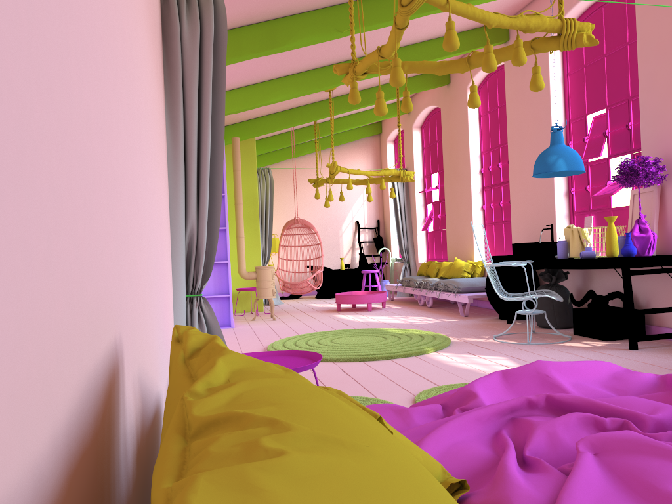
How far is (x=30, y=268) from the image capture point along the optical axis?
2.24ft

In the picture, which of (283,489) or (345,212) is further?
(345,212)

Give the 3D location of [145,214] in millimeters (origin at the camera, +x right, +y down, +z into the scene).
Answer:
(-668, -156, 2040)

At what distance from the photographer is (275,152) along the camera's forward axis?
44.4ft

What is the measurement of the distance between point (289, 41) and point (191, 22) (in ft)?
6.54

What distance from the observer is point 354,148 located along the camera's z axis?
14.1 metres

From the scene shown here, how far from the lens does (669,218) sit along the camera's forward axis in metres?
5.50

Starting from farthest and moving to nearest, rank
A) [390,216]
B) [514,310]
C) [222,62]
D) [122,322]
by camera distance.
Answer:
[390,216] > [514,310] > [222,62] > [122,322]

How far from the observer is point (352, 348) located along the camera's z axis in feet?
18.4

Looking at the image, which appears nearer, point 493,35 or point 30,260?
point 30,260

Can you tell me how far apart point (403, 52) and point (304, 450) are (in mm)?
7816

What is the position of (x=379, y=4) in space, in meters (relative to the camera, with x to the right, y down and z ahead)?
(0.42, -2.46, 5.63)

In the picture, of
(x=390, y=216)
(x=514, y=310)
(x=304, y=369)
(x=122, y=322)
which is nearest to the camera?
(x=122, y=322)

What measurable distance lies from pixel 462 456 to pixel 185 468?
1164 millimetres

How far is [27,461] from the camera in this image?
637 mm

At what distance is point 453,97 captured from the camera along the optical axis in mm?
10052

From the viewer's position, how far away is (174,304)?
11.1 feet

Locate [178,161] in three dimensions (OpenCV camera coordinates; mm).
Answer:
(-951, -588, 3506)

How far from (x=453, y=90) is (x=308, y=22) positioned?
5.12m

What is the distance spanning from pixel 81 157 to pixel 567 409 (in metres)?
1.67

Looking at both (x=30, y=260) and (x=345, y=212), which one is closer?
(x=30, y=260)

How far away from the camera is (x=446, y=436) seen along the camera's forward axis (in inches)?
67.6

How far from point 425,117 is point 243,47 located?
704 centimetres
